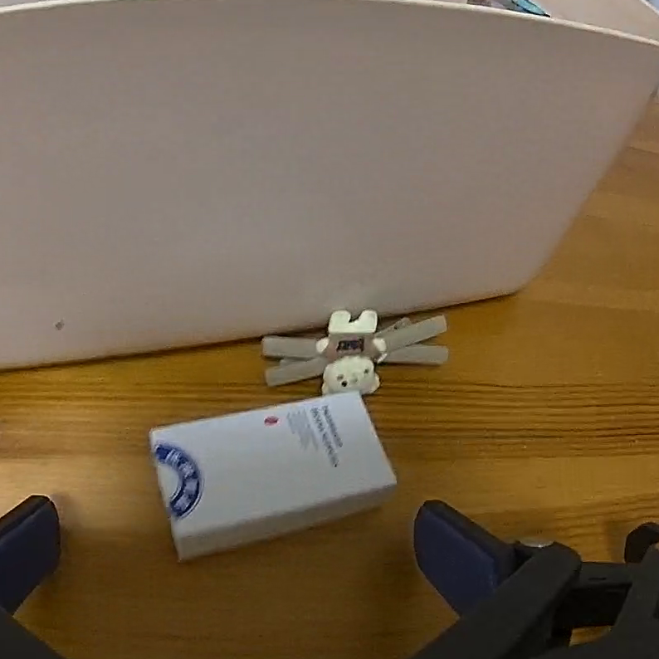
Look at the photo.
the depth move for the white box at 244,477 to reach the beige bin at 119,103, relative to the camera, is closer
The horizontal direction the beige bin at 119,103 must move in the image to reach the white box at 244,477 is right.
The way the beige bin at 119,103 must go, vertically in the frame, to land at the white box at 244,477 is down.
